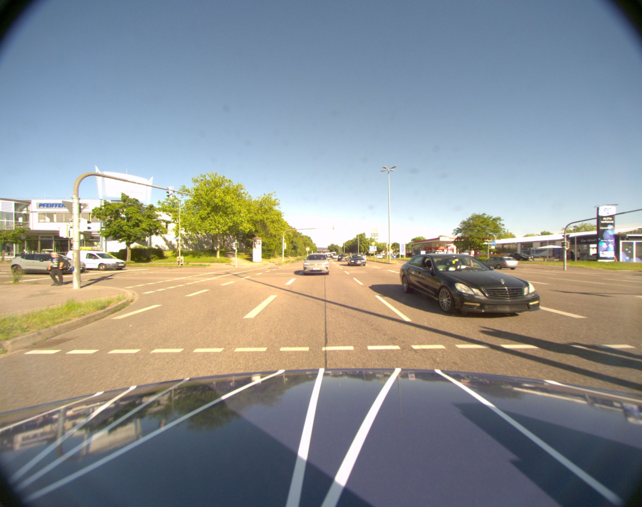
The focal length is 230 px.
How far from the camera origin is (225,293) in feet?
32.7

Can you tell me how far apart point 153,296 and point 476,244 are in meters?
46.2

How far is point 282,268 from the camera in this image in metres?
26.2

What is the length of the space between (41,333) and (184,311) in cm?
270

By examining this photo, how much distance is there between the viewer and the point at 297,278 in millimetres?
15615

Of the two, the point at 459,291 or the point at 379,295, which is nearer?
the point at 459,291

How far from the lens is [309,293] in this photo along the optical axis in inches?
369

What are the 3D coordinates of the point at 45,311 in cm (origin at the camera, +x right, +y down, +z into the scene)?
(-825, 165, 673)

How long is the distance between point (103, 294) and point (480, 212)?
46.7 meters

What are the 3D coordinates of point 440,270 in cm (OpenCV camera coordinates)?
(437, 55, 833)

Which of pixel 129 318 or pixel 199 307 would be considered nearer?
pixel 129 318

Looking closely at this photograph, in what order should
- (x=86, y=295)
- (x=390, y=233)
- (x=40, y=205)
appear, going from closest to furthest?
(x=86, y=295) → (x=390, y=233) → (x=40, y=205)

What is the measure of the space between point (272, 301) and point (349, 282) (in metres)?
5.88

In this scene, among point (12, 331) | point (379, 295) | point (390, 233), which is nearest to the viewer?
point (12, 331)

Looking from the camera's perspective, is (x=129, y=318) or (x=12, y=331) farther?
(x=129, y=318)

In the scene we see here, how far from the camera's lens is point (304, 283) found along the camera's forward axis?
40.9 ft

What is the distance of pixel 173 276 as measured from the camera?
16.7 metres

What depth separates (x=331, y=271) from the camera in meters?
20.7

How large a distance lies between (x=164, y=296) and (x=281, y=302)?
17.3 ft

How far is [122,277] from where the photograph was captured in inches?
640

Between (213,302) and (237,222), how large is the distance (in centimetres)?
2869

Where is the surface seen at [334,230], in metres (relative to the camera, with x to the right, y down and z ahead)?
(1.93, -4.05, 35.29)

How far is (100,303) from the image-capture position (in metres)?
6.83
